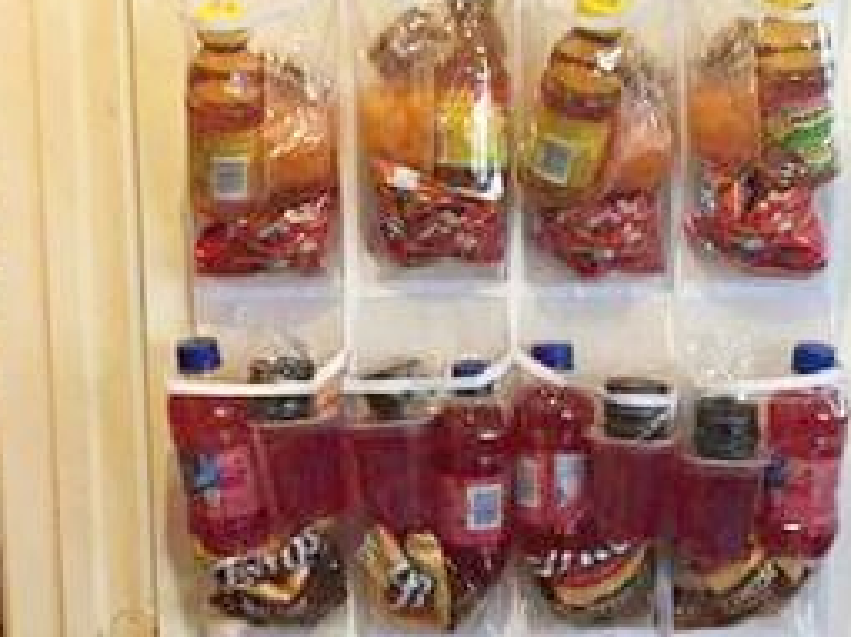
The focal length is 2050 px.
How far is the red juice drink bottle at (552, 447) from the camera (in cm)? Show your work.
Edge pixels: (556, 339), (547, 551)
Actual size ≈ 14.6 cm
Size in the image = √((556 - 547)² + (551 - 339)²) = 212 px
Depth = focal length × actual size / size in the image = 2050 × 14.6 / 212 = 141.2 cm
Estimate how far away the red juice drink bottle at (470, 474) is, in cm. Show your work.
Edge pixels: (462, 361), (462, 620)
Actual size ≈ 17.8 cm
Size in the image = 620 - 361 = 259 px
Depth = focal length × actual size / size in the image = 2050 × 17.8 / 259 = 140.9 cm
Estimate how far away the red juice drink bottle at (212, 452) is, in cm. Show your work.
Edge pixels: (195, 334), (235, 558)
Actual size ≈ 15.7 cm
Size in the image = √((235 - 195)² + (558 - 334)²) = 228 px
Depth = focal length × actual size / size in the image = 2050 × 15.7 / 228 = 141.2 cm
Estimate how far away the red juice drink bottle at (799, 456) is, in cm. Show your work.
Edge pixels: (808, 339), (800, 569)
Actual size ≈ 15.9 cm
Size in the image = √((808 - 800)² + (569 - 339)²) = 230 px
Depth = focal length × actual size / size in the image = 2050 × 15.9 / 230 = 141.7 cm
